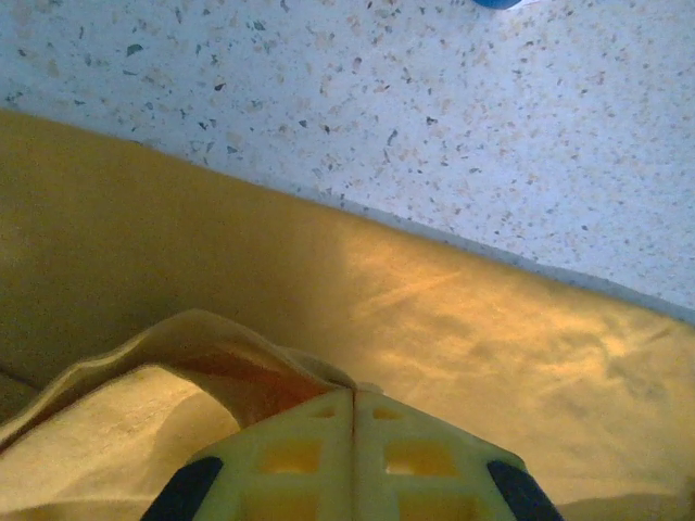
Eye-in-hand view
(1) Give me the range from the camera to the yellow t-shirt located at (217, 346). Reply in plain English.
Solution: About 0.117 meters from the camera.
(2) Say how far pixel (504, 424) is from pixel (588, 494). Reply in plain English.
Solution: About 0.098 meters apart.
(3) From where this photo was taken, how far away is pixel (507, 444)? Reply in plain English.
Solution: Roughly 0.205 meters from the viewpoint.
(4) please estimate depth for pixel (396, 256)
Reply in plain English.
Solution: Maybe 0.159 meters.
